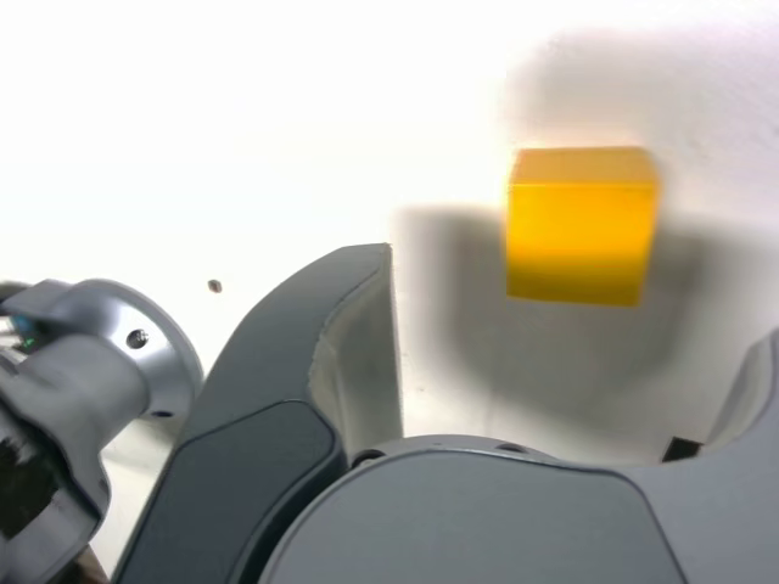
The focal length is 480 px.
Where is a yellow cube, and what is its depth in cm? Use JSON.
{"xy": [582, 203], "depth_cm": 13.2}
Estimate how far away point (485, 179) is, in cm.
18.0
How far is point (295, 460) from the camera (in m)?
0.066
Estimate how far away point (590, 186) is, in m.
0.129
